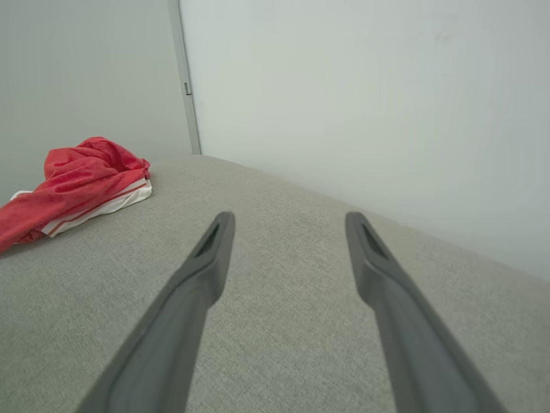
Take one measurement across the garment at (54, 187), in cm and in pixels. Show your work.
Real size ≈ 9.2 cm
Edges: (44, 163), (71, 228)
Size in pixels = √((71 − 44)² + (228 − 163)²) = 70 px
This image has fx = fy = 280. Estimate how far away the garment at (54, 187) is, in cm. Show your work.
Distance = focal length × real size / size in pixels = 280 × 9.2 / 70 = 36.8 cm
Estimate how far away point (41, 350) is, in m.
0.235
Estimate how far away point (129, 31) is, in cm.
66.9
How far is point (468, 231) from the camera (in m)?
0.507
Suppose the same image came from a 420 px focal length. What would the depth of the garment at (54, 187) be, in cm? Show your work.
Distance = focal length × real size / size in pixels = 420 × 9.2 / 70 = 55.2 cm
